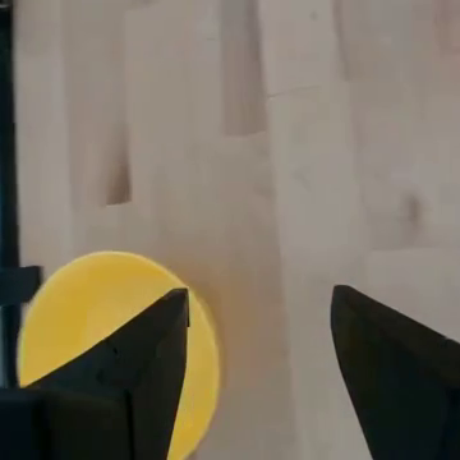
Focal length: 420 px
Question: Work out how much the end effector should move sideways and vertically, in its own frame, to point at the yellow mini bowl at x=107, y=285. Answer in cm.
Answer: 7.8 cm left, 6.5 cm down.

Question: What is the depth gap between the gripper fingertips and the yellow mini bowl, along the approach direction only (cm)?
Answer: 13.4 cm.

